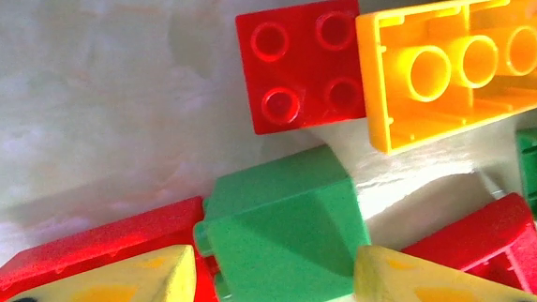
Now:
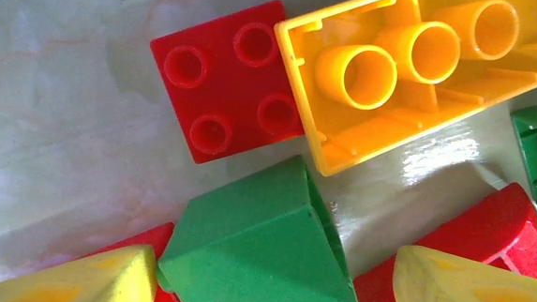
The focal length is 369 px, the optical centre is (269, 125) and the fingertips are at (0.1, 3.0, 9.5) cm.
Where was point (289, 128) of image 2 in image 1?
[349, 110]
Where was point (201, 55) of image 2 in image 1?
[285, 33]
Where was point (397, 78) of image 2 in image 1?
[450, 78]
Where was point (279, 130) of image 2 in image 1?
[342, 111]
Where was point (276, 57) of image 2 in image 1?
[352, 45]
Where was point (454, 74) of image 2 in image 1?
[491, 82]
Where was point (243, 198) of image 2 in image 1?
[281, 174]
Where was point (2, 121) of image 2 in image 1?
[51, 77]
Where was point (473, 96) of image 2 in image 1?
[503, 104]
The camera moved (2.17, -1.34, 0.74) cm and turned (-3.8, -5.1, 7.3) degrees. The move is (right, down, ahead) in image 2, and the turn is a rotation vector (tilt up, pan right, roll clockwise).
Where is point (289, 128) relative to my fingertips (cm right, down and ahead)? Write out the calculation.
In image 1: (349, 110)
Lens distortion: small
Corrected for the turn = (349, 110) rotated by (3.8, 5.1, -7.3) degrees = (380, 72)
Disparity in x = 380 - 289 = 91 px
Pixels from centre = 380 - 269 = 111 px
Depth = (focal length * move right - pixels from centre * move ahead) / disparity = (369 * 2.17 - 111 * 0.74) / 91 = (800.73 - 82.14) / 91 = 718.59 / 91 = 7.9 cm
Right of the camera = (x - centre x) * depth / focal length = (289 - 269) * 7.9 / 369 = 0.4 cm
Down from the camera = (y - centre y) * depth / focal length = (128 - 125) * 7.9 / 369 = 0.1 cm
From the fingertips = (right, down, depth) - fingertips = (0.4, 0.1, 7.9) - (0.1, 3.0, 9.5) = (0.3, -2.9, -1.6) cm
Between the fingers? no
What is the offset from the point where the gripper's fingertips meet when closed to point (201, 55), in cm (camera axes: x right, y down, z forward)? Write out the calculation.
In image 1: (285, 33)
Lens distortion: small
Corrected for the turn = (285, 33) rotated by (3.8, 5.1, -7.3) degrees = (305, 2)
Disparity in x = 305 - 201 = 104 px
Pixels from centre = 305 - 269 = 36 px
Depth = (focal length * move right - pixels from centre * move ahead) / disparity = (369 * 2.17 - 36 * 0.74) / 104 = (800.73 - 26.64) / 104 = 774.09 / 104 = 7.4 cm
Right of the camera = (x - centre x) * depth / focal length = (201 - 269) * 7.4 / 369 = -1.4 cm
Down from the camera = (y - centre y) * depth / focal length = (55 - 125) * 7.4 / 369 = -1.4 cm
From the fingertips = (right, down, depth) - fingertips = (-1.4, -1.4, 7.4) - (0.1, 3.0, 9.5) = (-1.5, -4.4, -2.1) cm
Between the fingers? no
